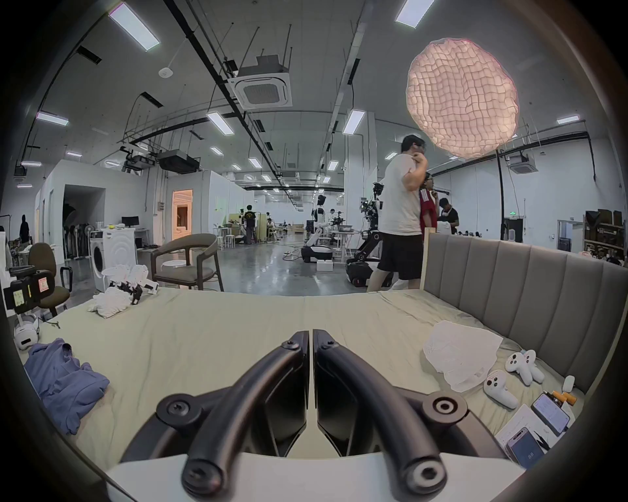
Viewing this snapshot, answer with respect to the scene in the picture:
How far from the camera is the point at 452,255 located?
771 mm

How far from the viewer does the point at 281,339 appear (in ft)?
1.852

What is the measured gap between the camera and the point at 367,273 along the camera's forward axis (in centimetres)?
249.6

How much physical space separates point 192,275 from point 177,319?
839 mm

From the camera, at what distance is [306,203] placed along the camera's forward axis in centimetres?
784.2

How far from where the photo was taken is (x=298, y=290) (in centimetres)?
244.7

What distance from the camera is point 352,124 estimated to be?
3.784 metres

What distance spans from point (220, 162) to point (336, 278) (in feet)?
23.763

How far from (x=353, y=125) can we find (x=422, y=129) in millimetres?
3568

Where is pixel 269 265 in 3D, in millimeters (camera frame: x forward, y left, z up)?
(3898, 973, -299)

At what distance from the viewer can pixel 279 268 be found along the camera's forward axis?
3.706m

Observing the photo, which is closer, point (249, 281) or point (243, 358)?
point (243, 358)

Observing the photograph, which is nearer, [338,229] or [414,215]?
[414,215]

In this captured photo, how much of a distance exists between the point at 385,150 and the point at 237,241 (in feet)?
22.975

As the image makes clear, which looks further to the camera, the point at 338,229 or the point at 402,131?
the point at 402,131

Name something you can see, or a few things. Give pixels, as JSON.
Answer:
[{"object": "blue short-sleeved shirt", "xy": [64, 379]}]

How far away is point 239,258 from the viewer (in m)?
4.540

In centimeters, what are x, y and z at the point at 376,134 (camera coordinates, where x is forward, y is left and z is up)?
(586.5, -236.0, 443.5)
